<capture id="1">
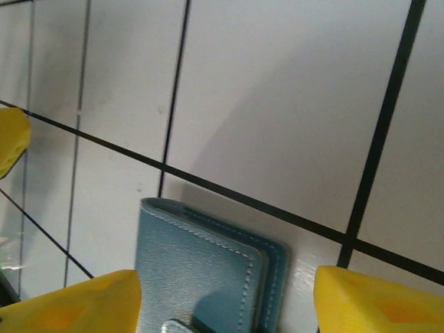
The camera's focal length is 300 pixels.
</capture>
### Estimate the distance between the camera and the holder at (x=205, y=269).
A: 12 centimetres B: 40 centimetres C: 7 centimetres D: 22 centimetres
A

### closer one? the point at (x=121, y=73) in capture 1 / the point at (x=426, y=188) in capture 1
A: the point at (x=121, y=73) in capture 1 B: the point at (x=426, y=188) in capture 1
B

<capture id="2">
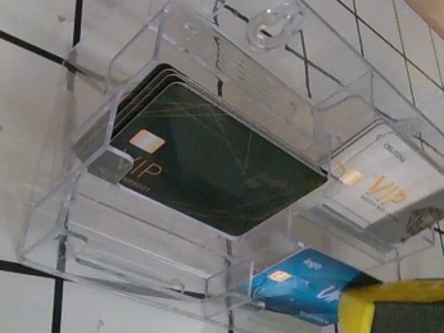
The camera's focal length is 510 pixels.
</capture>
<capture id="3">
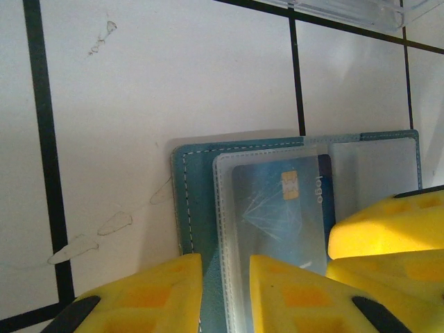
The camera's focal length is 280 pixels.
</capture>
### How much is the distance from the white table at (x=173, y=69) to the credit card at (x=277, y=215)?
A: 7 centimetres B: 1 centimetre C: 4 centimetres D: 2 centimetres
A

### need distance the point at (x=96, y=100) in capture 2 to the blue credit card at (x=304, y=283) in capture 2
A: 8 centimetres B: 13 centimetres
B

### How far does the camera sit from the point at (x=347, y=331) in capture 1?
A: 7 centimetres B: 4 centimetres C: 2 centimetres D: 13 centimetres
A

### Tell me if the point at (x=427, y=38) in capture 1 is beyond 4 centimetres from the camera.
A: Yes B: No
A

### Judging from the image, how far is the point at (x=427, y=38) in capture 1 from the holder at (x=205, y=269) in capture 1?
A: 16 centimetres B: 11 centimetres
B

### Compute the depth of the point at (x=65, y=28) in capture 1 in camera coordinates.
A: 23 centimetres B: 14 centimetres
A

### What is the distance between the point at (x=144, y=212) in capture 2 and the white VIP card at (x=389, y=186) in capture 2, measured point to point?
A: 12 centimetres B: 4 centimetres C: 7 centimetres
A

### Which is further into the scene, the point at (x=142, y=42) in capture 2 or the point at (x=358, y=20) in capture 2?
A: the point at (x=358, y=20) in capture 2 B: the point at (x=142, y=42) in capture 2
A

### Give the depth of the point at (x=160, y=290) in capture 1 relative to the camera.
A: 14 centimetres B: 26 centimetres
A

